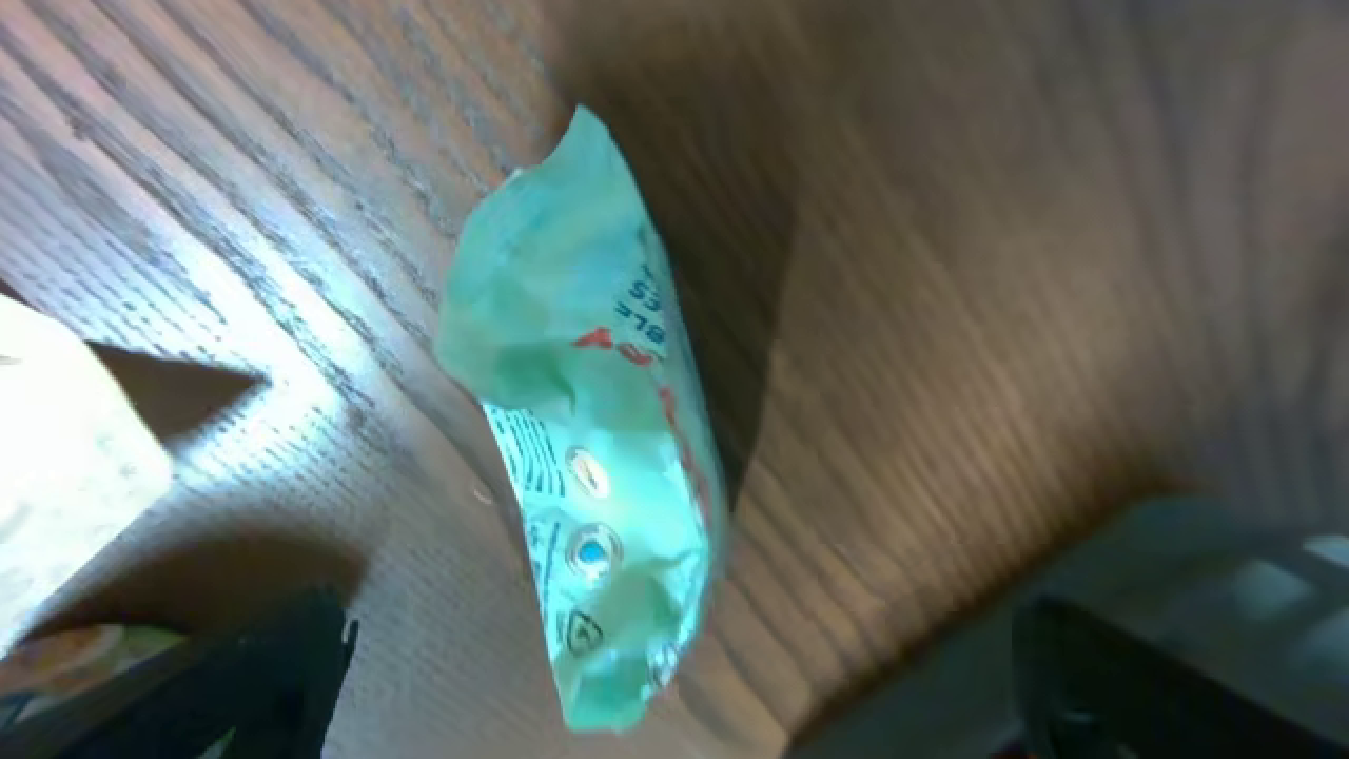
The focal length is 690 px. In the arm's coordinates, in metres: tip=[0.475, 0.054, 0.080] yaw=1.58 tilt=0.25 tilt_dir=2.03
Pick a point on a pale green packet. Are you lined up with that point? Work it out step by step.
Pale green packet: at (591, 485)
Spot straight below the gripper: (626, 483)
Offset right in the picture ≈ -0.006 m
Offset up in the picture ≈ -0.008 m
Picture right, in the arm's axes = (cos(yaw), sin(yaw)) = (cos(1.58), sin(1.58)) = (-0.009, 1.000)
Picture up, in the arm's axes = (-sin(yaw), cos(yaw)) = (-1.000, -0.009)
Move = offset right · picture right + offset up · picture up = -0.006 · (-0.009, 1.000) + (-0.008) · (-1.000, -0.009) = (0.008, -0.006) m
Goal = tip + move = (0.475, 0.054) + (0.008, -0.006) = (0.483, 0.048) m
Length of the move = √(0.008² + (-0.006)²) = 0.010 m
Lined up (within 0.02 m)? 0.010 < 0.02, so yes
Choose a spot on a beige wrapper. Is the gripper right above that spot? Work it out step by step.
Beige wrapper: at (66, 485)
Spot straight below the gripper: (626, 483)
Offset right in the picture ≈ -0.112 m
Offset up in the picture ≈ -0.006 m
Picture right, in the arm's axes = (cos(yaw), sin(yaw)) = (cos(1.58), sin(1.58)) = (-0.009, 1.000)
Picture up, in the arm's axes = (-sin(yaw), cos(yaw)) = (-1.000, -0.009)
Move = offset right · picture right + offset up · picture up = -0.112 · (-0.009, 1.000) + (-0.006) · (-1.000, -0.009) = (0.007, -0.112) m
Goal = tip + move = (0.475, 0.054) + (0.007, -0.112) = (0.482, -0.058) m
Length of the move = √(0.007² + (-0.112)²) = 0.112 m
Lined up (within 0.02 m)? 0.112 ≥ 0.02, so no
